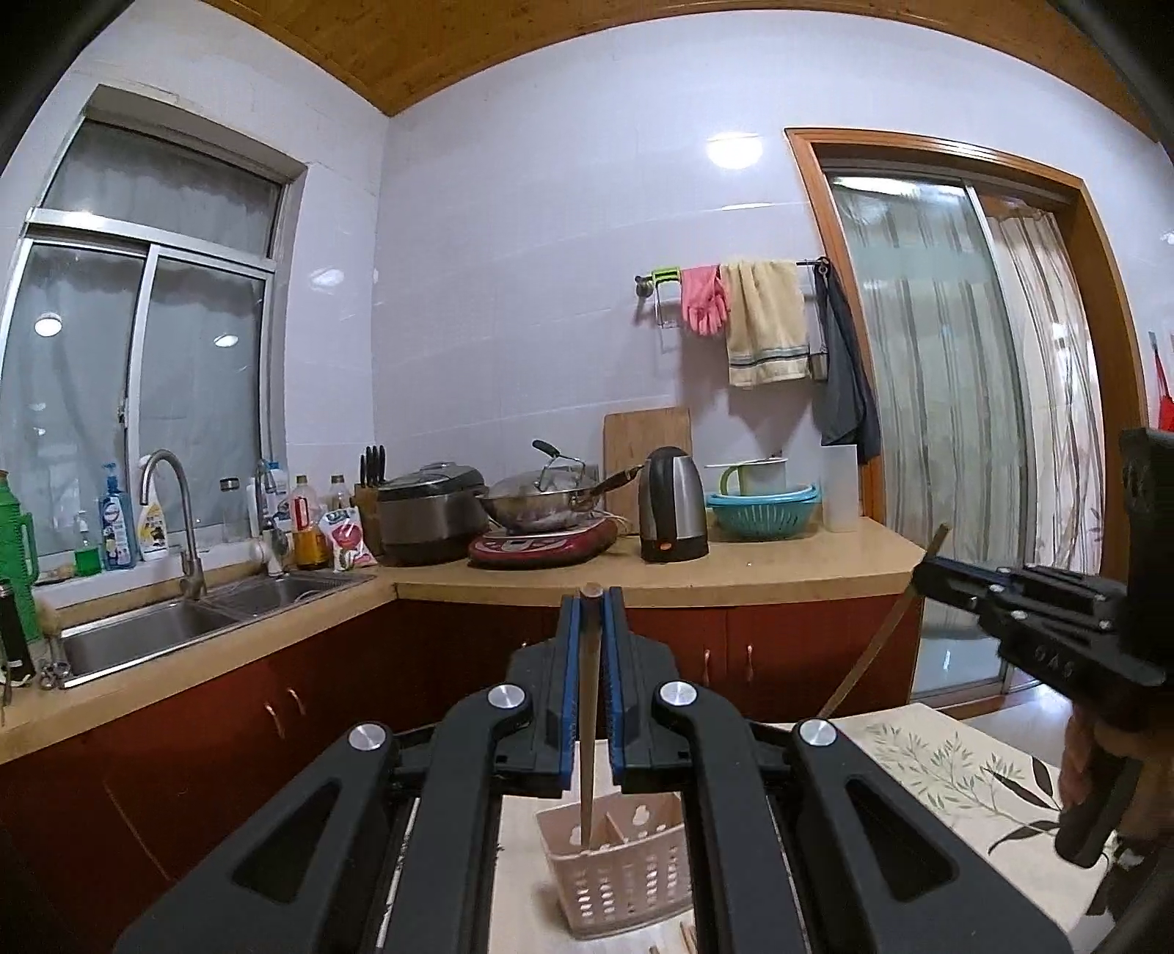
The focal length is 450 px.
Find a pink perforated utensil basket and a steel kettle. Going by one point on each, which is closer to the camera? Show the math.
Pink perforated utensil basket: at (637, 856), depth ≈ 25.4 cm
Steel kettle: at (674, 531), depth ≈ 89.9 cm
Compare the depths: 25.4 < 89.9
Closer: pink perforated utensil basket
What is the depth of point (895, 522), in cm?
131.8
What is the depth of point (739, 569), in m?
0.80
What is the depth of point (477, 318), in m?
1.46
